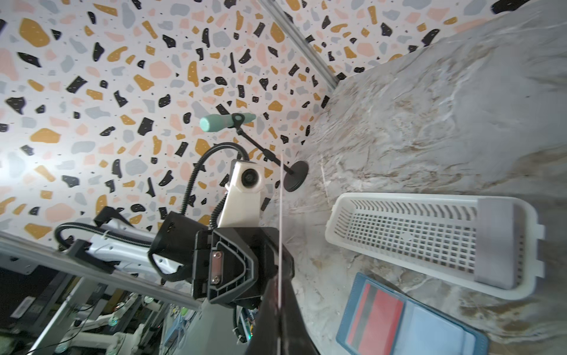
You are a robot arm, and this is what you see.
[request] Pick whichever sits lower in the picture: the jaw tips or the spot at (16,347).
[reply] The spot at (16,347).
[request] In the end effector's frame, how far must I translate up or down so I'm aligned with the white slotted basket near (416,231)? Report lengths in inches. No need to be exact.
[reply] Down by 5 inches.
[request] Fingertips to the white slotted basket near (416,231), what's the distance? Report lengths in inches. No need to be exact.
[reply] About 13 inches.
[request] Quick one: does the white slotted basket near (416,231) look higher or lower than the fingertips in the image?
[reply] Higher.
